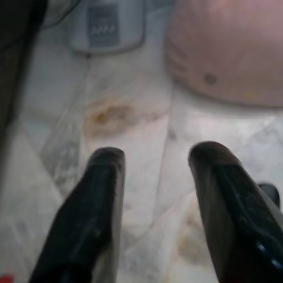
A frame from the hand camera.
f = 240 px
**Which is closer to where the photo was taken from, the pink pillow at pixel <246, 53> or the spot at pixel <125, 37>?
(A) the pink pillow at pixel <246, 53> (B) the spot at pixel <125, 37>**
(A)

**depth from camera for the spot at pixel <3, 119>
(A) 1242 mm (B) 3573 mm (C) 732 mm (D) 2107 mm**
(C)

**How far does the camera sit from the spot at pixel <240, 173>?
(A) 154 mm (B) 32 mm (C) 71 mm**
(C)

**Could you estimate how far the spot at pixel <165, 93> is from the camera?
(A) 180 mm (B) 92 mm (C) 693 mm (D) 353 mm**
(C)

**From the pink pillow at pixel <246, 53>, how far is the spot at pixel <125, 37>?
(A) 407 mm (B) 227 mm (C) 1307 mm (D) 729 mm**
(A)

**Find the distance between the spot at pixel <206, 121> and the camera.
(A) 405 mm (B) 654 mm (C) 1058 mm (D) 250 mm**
(B)

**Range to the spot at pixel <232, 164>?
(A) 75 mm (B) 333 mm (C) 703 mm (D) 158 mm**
(A)

